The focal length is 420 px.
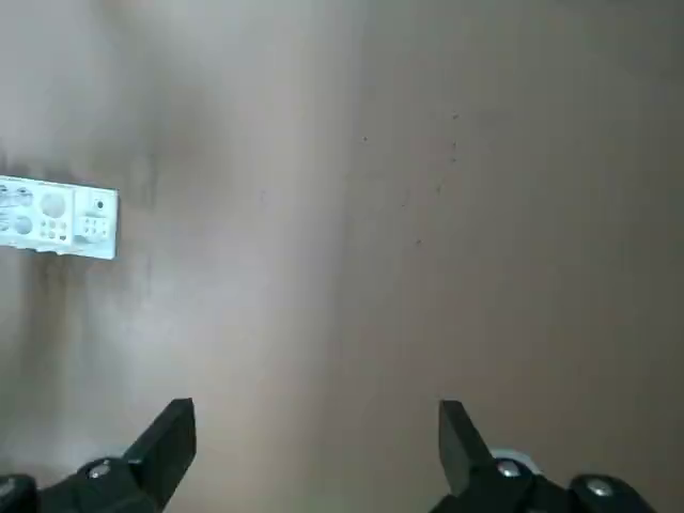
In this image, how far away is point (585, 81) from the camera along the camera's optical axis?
1.731 ft

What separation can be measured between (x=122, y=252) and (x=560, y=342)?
2.084ft

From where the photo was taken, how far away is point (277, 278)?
586 mm

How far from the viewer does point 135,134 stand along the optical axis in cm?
57.1

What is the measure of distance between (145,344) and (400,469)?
0.421 m

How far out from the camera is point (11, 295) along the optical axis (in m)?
0.614

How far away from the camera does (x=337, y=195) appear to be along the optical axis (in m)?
0.566

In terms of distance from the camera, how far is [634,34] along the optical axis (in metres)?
0.517

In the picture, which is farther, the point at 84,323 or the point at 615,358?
the point at 84,323

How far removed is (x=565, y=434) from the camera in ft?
1.937

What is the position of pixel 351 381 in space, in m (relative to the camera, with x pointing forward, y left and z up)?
(0.599, -0.011, -0.178)

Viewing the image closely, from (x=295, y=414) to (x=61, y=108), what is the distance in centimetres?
54.7

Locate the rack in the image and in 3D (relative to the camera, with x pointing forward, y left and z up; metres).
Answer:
[60,220], at (0.500, 0.345, 0.046)

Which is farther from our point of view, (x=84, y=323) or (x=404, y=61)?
(x=84, y=323)

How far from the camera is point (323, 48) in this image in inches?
21.34

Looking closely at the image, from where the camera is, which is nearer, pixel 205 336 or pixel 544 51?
pixel 544 51

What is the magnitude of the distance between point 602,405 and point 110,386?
72.1cm

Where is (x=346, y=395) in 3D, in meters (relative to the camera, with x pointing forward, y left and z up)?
(0.603, -0.005, -0.201)
